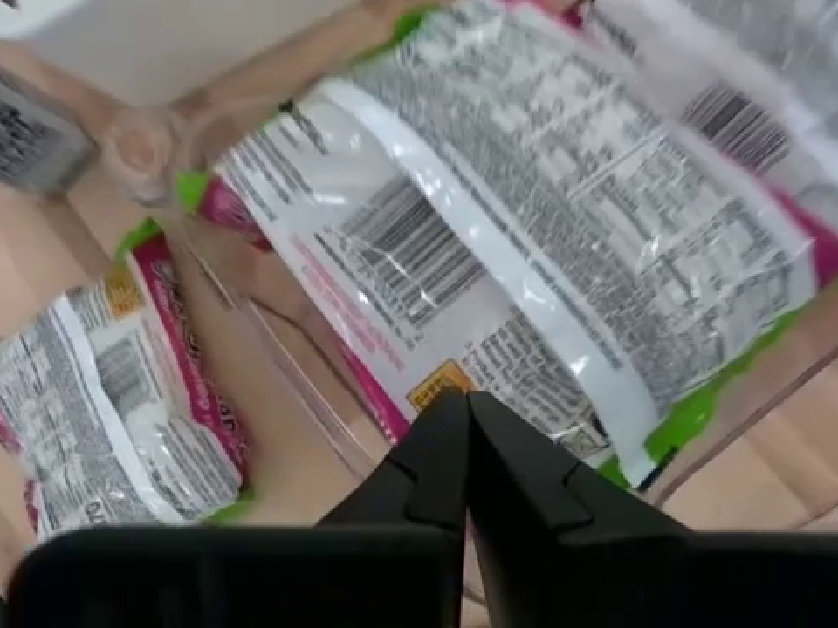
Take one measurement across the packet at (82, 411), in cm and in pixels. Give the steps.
Physical size ≈ 9.2 cm
Endpoints: (3, 444), (200, 363)
Size in the image = √((200 − 3)² + (444 − 363)²) = 213 px
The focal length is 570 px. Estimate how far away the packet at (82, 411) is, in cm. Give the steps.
Depth = focal length × physical size ÷ size in the image = 570 × 9.2 ÷ 213 = 24.6 cm
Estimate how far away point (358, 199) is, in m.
0.130
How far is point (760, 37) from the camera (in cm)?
15.7
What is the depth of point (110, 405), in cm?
22.7
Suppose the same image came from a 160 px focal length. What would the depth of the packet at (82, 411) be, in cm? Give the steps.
Depth = focal length × physical size ÷ size in the image = 160 × 9.2 ÷ 213 = 6.9 cm
